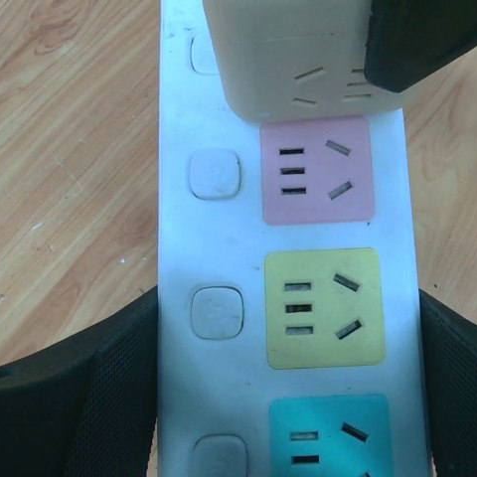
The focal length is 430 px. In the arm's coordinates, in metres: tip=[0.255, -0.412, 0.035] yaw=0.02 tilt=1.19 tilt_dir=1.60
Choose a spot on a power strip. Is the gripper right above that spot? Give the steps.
Power strip: pixel (292, 373)
Going straight down, the gripper lands at: (296, 296)
Offset right in the image ~ -0.001 m
Offset up in the image ~ -0.026 m
Image right, in the arm's axes = (cos(yaw), sin(yaw)) = (cos(0.02), sin(0.02)) = (1.000, 0.020)
Image up, in the arm's axes = (-sin(yaw), cos(yaw)) = (-0.020, 1.000)
Move = offset right * image right + offset up * image up = -0.001 * (1.000, 0.020) + (-0.026) * (-0.020, 1.000) = (0.000, -0.026) m
Goal = tip + move = (0.255, -0.412) + (0.000, -0.026) = (0.255, -0.438) m
Distance to move = sqrt(0.000**2 + (-0.026)**2) = 0.026 m
Lined up (within 0.02 m)? 0.026 >= 0.02, so no
